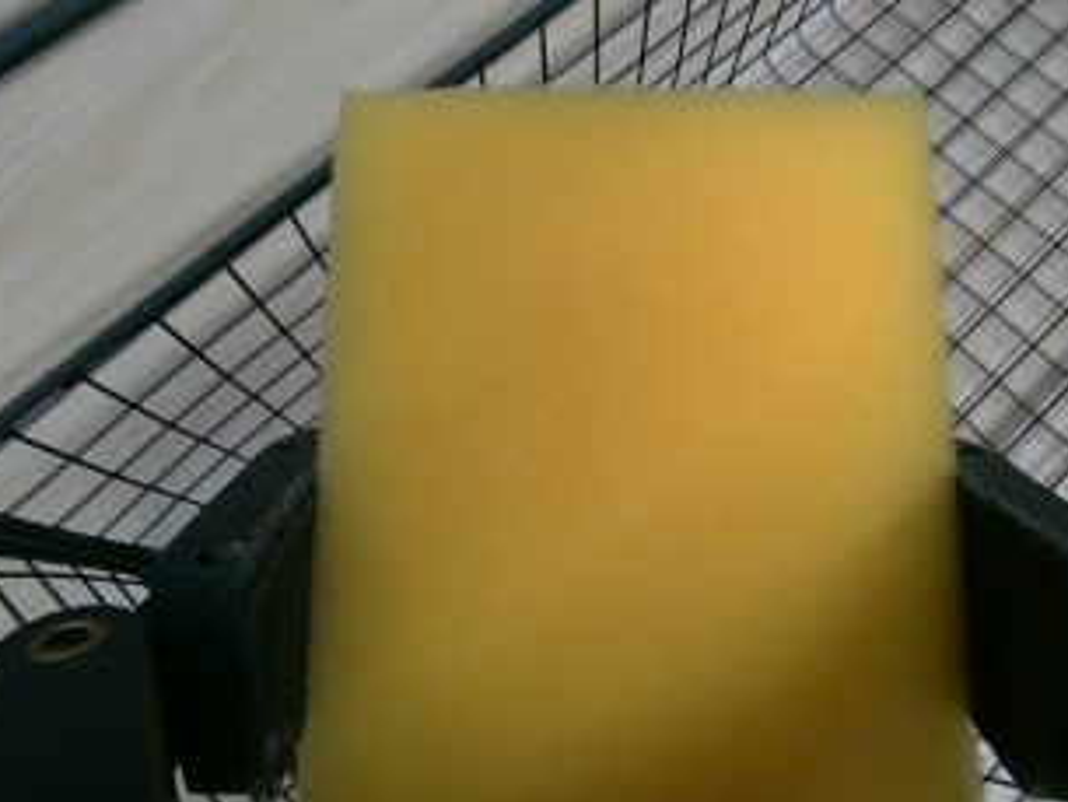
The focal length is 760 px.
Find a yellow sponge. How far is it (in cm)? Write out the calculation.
Position in the image: (635, 597)
Edges: (323, 465), (950, 465)
Size in pixels = 950 - 323 = 627 px
Actual size: about 6.6 cm
Distance from the camera = focal length * actual size / size in pixels = 760 * 6.6 / 627 = 8.0 cm
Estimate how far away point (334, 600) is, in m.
0.078
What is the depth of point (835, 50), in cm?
20.8
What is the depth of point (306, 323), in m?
0.190
